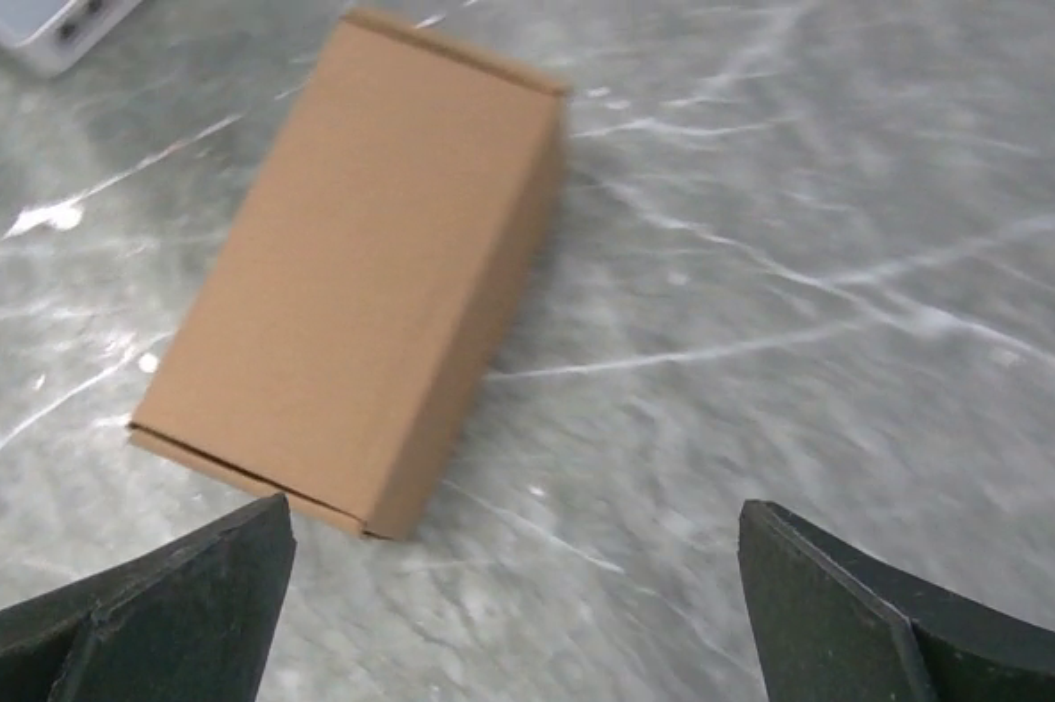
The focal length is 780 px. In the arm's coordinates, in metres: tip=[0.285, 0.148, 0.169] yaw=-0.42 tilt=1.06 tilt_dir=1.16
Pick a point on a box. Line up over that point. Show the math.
Box: pixel (339, 337)
Where the gripper would land: (536, 548)
Error right in the image: about -0.068 m
Error up in the image: about 0.071 m
Image right, in the arm's axes = (cos(yaw), sin(yaw)) = (cos(-0.42), sin(-0.42)) = (0.913, -0.408)
Image up, in the arm's axes = (-sin(yaw), cos(yaw)) = (0.408, 0.913)
Move = error right * image right + error up * image up = -0.068 * (0.913, -0.408) + 0.071 * (0.408, 0.913) = (-0.033, 0.093) m
Target = tip + move = (0.285, 0.148) + (-0.033, 0.093) = (0.252, 0.241) m
Distance to move = sqrt((-0.033)^2 + 0.093^2) = 0.099 m
Lined up to begin with (within 0.02 m)? 0.099 >= 0.02, so no
